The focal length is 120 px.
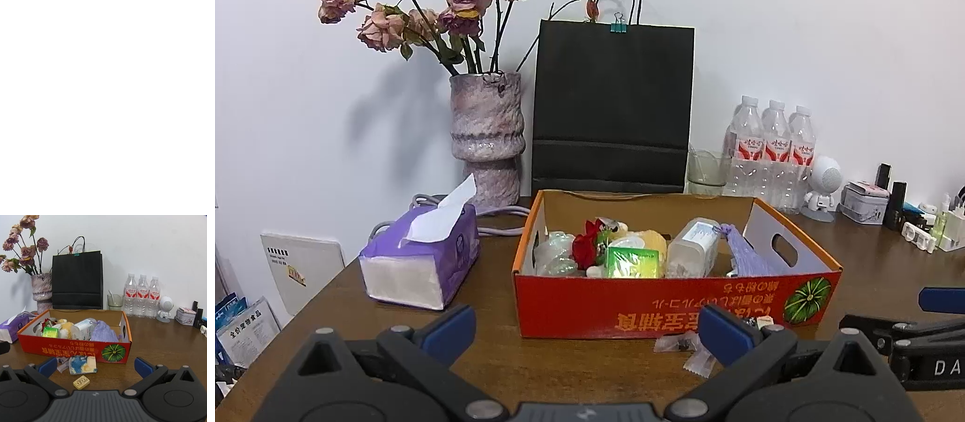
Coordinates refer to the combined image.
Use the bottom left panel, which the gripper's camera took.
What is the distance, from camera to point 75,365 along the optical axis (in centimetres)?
26.1

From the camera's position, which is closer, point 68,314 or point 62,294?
point 68,314

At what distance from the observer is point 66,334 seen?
35.2 centimetres

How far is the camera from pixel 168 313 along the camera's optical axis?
0.575m

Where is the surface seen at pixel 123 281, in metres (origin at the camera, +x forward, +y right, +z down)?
(0.600, 0.107, -0.198)

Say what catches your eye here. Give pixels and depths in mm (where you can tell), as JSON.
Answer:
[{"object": "small yellow block", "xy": [81, 382], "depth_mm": 218}, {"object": "blue-and-yellow packet", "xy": [83, 365], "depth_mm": 263}, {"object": "green packet", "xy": [50, 333], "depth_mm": 305}, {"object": "purple mesh pouch", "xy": [105, 334]}, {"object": "white jar", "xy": [85, 327], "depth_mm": 354}, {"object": "orange cardboard box", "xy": [70, 350], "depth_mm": 280}]

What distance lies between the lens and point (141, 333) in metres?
0.454

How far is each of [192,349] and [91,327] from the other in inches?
15.10

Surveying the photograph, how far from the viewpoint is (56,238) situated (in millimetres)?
537

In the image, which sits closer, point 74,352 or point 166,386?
point 166,386

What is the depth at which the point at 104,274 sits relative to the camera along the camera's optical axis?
59.9cm

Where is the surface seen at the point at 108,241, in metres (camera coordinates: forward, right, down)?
(0.527, 0.032, -0.404)

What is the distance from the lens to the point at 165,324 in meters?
0.545

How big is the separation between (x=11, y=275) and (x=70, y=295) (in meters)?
0.583

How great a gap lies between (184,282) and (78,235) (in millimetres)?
640

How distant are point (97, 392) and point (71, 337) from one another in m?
0.328

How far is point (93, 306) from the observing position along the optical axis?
0.548m

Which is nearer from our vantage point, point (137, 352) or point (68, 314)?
point (137, 352)
